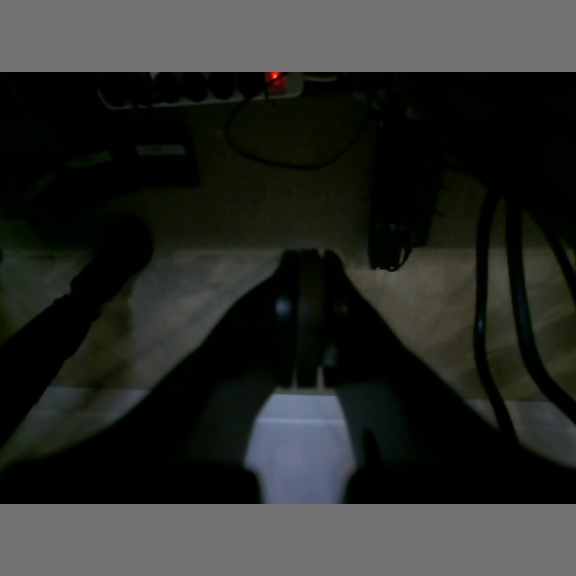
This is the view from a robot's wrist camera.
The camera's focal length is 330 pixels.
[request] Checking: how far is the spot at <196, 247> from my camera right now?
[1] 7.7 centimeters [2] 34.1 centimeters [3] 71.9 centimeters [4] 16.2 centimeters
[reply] 3
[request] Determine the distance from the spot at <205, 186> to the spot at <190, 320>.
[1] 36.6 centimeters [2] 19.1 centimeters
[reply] 1
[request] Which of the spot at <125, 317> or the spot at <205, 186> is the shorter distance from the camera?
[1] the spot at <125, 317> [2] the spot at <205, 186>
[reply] 2
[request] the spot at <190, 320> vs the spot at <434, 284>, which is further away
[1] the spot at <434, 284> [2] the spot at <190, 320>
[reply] 2
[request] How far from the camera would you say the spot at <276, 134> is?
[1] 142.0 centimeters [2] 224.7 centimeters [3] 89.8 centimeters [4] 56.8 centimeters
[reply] 4
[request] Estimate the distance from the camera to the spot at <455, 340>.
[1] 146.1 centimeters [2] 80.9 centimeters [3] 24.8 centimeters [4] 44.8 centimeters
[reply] 2
